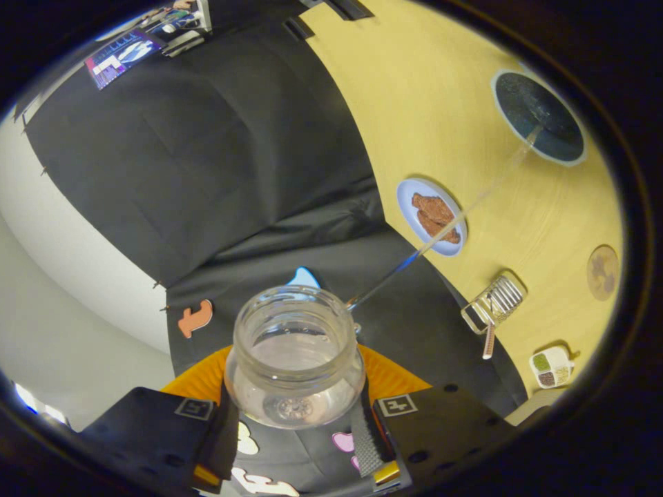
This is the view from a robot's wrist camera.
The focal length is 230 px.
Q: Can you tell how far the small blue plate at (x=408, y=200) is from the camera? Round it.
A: 0.48 m
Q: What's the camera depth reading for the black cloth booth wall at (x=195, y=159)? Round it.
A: 0.80 m
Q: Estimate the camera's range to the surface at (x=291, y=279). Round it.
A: 0.88 m
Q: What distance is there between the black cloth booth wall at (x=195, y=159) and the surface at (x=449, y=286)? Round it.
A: 1.13 m
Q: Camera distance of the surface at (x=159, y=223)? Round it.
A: 0.98 m
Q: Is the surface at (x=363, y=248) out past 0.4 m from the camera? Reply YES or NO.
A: YES
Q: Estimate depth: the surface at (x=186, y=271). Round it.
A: 1.27 m
